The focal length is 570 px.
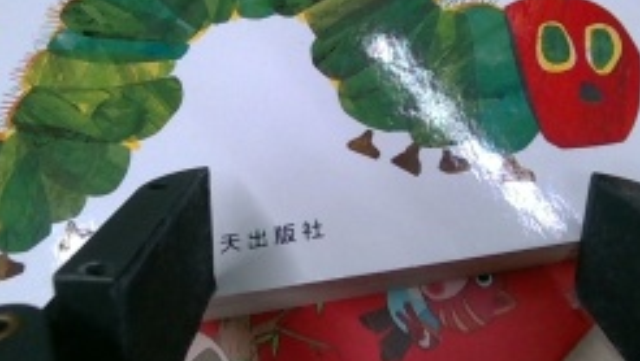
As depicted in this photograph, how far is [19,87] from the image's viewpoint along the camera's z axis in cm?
13.2

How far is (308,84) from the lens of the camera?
4.76 inches

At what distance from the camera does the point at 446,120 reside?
11.3cm

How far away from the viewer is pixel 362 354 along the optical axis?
0.105m

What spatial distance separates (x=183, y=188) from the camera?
0.272 feet

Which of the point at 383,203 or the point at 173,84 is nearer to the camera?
the point at 383,203

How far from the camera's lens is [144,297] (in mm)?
67

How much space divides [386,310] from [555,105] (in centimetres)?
5.4

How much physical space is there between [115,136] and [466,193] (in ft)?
0.242

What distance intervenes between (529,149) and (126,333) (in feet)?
0.264

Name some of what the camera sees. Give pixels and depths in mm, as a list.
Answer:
- white book (310, 74): 122 mm

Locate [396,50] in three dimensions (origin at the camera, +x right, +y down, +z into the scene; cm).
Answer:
(1.7, -2.9, 12.3)

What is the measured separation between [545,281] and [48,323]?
84 millimetres

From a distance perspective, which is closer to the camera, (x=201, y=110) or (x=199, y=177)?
(x=199, y=177)

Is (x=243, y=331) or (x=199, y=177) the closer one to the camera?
(x=199, y=177)

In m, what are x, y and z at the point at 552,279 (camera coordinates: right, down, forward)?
(0.044, 0.019, 0.106)

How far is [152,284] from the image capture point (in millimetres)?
69

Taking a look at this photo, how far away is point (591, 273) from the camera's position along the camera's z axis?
86 millimetres
